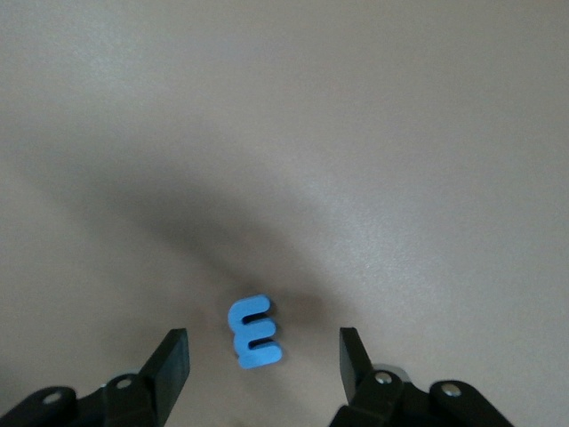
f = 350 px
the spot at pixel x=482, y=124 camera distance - 20 cm
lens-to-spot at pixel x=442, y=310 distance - 20 cm
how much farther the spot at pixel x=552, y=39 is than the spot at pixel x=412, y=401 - 10 cm
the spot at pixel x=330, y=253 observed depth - 20 cm
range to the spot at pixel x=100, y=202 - 20 cm
